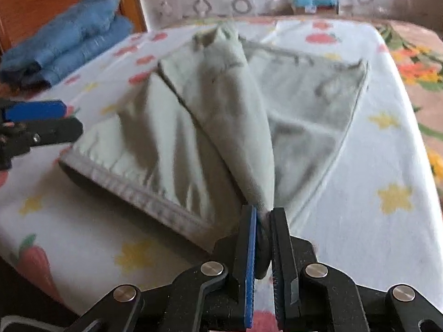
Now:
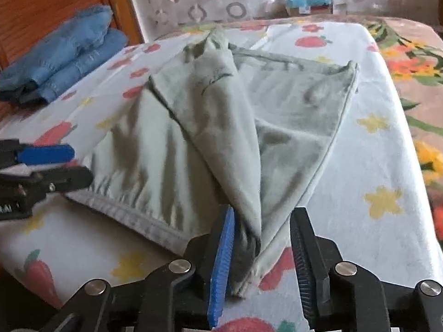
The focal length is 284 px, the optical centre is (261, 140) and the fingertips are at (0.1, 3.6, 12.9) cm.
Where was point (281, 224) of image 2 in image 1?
[295, 214]
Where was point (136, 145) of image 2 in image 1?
[145, 128]
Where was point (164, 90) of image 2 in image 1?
[173, 76]
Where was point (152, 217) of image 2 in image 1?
[165, 198]
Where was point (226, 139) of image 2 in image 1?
[238, 126]
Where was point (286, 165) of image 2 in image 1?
[300, 156]
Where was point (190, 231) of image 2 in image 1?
[208, 217]
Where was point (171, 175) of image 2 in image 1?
[182, 159]
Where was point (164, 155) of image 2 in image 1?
[174, 139]
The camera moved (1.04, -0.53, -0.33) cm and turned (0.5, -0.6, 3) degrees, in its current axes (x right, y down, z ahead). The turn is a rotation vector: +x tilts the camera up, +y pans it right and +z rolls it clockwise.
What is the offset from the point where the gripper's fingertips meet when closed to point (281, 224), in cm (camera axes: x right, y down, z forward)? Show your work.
Same point in image 1: (295, 214)
Lens distortion: small
With the camera's turn undone = (295, 214) rotated by (-0.5, 0.6, -3) degrees = (302, 215)
Parallax in x = 302 - 281 = 21 px
Pixels from centre = 302 - 261 = 41 px
Depth = (focal length * move right - pixels from centre * move ahead) / parallax = (284 * 1.04 - 41 * (-0.33)) / 21 = (295.36 - (-13.53)) / 21 = 308.89 / 21 = 14.7 cm
Right of the camera ≈ 1.1 cm
Down from the camera ≈ 4.5 cm
From the fingertips = (right, down, depth) - fingertips = (1.1, 4.5, 14.7) - (0.1, 3.6, 12.9) = (1.0, 0.9, 1.8) cm
Between the fingers? maybe
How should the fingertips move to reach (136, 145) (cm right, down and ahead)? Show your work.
Same point in image 1: (145, 128)
Lens distortion: too large to triangulate
Depth ≈ 21.5 cm
Right of the camera ≈ -10.1 cm
Down from the camera ≈ 0.3 cm
From the fingertips = (right, down, depth) - fingertips = (-10.1, 0.3, 21.5) - (0.1, 3.6, 12.9) = (-10.2, -3.3, 8.6) cm
Between the fingers? no
